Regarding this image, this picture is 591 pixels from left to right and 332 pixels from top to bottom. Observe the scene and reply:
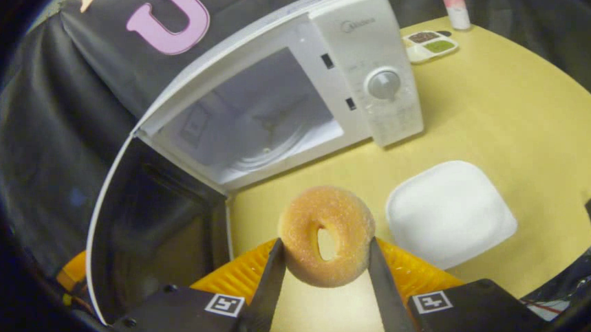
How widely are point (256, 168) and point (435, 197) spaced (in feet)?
1.013

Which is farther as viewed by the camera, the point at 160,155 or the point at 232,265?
the point at 160,155

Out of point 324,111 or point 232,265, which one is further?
point 324,111

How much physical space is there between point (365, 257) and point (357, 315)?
0.180 meters

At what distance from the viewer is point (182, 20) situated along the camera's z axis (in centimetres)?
46.6

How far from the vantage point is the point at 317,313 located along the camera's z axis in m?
0.240

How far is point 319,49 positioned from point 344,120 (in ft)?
0.437

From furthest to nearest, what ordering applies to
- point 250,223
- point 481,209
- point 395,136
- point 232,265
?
point 250,223 → point 395,136 → point 481,209 → point 232,265

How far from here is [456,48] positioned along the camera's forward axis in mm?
341

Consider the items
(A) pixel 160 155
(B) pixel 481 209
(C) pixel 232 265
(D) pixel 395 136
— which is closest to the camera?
(C) pixel 232 265

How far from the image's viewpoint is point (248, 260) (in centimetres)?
11.5

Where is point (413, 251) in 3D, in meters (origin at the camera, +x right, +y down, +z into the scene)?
(0.141, 0.123, 0.223)

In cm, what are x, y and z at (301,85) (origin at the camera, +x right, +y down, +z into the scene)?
(1.0, -20.7, 47.0)

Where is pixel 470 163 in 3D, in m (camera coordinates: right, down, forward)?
(0.234, 0.000, 0.228)

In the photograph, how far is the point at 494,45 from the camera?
0.275 metres

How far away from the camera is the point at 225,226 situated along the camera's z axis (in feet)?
1.385

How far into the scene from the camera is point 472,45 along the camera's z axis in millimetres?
316

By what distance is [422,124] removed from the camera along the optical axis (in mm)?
278

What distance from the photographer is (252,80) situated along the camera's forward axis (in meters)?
0.507

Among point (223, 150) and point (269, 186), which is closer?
point (269, 186)

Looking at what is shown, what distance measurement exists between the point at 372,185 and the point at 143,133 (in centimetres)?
38.4

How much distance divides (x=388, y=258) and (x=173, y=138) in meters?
0.391

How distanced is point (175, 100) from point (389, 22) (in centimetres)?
28.8
